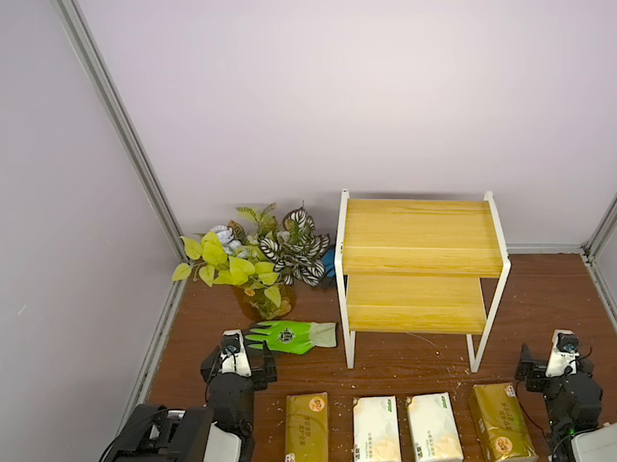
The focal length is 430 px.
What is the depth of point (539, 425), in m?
0.817
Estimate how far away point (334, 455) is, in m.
0.869
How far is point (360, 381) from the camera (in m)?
0.974
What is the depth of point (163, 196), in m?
1.120
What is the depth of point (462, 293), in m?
0.926
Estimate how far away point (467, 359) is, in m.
1.006
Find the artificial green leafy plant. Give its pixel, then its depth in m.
(260, 249), 0.845 m
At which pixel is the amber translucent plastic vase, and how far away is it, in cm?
(258, 301), 102.9 cm
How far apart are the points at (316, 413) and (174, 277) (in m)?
0.412
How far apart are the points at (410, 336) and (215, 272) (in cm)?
47.8
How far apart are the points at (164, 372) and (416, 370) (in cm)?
59.2
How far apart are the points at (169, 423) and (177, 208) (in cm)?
77.6
